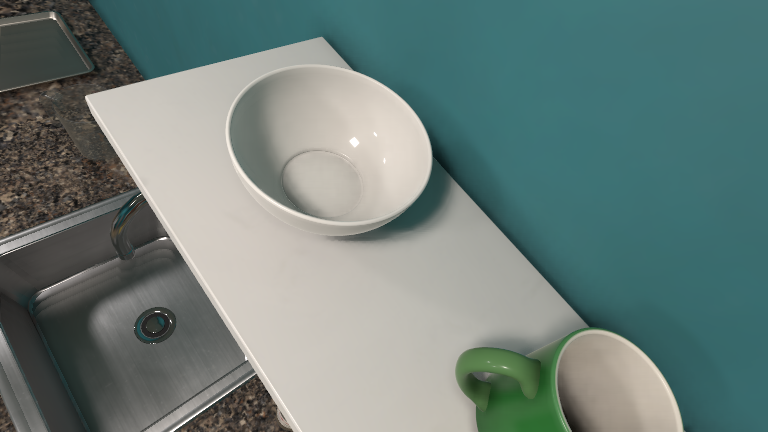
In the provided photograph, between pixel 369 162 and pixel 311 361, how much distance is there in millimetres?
170

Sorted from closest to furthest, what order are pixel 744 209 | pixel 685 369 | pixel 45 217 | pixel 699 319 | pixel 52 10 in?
pixel 744 209 → pixel 699 319 → pixel 685 369 → pixel 45 217 → pixel 52 10

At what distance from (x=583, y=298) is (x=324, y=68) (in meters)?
0.290

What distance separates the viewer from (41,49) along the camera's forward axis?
1.133 metres

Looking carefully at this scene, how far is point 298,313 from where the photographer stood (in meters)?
0.295

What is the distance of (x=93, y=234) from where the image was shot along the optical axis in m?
0.968

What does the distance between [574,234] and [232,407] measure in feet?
2.477

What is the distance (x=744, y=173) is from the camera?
23.3cm

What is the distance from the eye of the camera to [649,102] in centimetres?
25.3

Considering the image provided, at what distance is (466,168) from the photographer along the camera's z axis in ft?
1.287

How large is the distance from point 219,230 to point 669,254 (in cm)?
31.9

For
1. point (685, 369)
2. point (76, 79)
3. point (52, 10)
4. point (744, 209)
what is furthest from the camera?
point (52, 10)

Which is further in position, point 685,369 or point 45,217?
point 45,217

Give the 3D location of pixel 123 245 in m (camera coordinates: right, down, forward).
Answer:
(-0.422, 0.048, 0.673)

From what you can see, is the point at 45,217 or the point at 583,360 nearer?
the point at 583,360

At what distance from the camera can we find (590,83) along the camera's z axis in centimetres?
27.4

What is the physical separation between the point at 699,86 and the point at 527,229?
0.168m

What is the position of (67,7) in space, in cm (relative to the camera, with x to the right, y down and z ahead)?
(-94.1, -62.0, 123.8)

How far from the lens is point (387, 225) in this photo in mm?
355

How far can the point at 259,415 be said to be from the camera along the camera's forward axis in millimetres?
825

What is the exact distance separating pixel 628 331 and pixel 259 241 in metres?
0.302

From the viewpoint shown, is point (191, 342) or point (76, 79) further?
point (76, 79)

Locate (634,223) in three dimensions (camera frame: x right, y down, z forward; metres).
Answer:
(0.176, 0.005, 0.293)
